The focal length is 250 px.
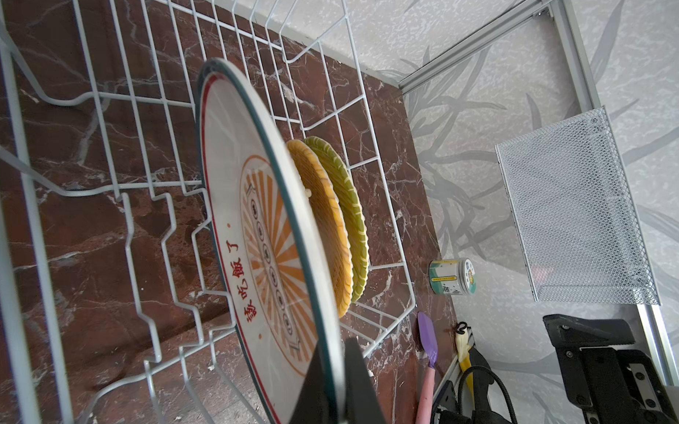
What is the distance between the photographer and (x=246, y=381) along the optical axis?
0.902ft

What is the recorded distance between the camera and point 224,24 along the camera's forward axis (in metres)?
0.34

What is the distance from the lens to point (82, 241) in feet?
0.67

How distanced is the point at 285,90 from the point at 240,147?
30.6cm

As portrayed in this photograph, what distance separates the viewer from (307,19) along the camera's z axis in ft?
1.49

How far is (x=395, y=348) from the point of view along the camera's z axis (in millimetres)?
478

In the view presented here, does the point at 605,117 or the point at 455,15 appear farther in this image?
the point at 455,15

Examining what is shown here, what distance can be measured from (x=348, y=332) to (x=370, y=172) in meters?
0.30

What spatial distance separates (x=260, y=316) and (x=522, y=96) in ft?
2.48

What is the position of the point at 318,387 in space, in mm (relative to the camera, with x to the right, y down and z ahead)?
(-6, 46, 69)

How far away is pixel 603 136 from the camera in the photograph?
501 mm

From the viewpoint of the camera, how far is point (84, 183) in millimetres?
211

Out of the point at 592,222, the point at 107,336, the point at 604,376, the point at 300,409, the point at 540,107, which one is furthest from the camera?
the point at 540,107

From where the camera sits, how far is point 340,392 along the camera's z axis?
2.62 inches

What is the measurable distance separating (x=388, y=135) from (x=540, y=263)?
1.482 ft

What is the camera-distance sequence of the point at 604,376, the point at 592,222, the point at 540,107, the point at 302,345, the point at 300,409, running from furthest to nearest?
the point at 540,107, the point at 592,222, the point at 604,376, the point at 302,345, the point at 300,409

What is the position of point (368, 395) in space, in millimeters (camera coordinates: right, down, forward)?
(8, 46, 66)

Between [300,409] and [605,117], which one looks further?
[605,117]

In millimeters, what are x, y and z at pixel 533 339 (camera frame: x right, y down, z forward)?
(519, 318, 661)

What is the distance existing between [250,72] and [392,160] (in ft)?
1.23

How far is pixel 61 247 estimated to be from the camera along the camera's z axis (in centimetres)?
19.6

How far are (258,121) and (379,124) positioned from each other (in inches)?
22.37

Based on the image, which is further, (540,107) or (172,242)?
(540,107)
